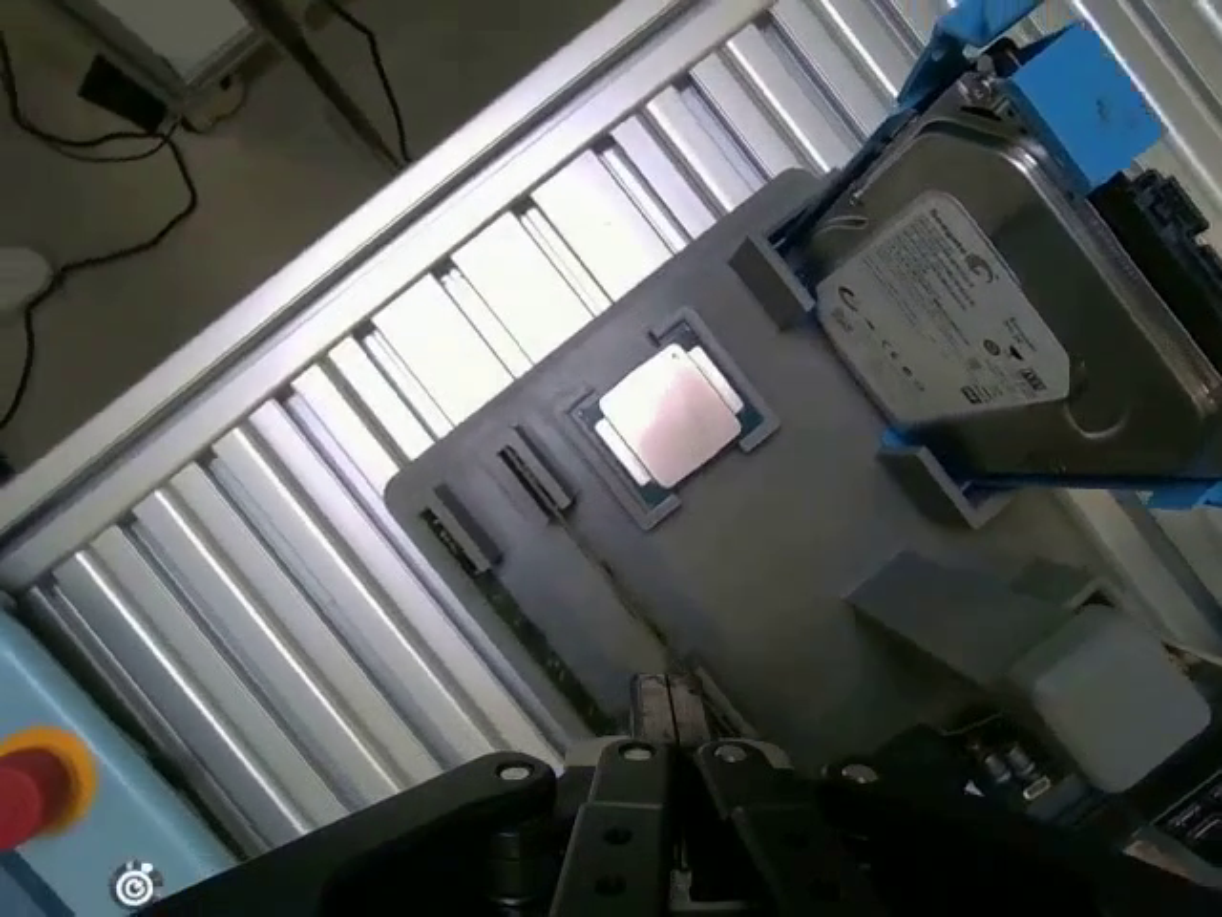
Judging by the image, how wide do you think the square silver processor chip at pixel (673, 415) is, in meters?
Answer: About 0.048 meters.
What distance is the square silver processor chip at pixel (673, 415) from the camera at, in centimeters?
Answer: About 27.4 centimeters.
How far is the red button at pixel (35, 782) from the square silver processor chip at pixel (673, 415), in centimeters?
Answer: About 24.3 centimeters.
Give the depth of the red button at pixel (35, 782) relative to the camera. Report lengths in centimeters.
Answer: About 24.0 centimeters.
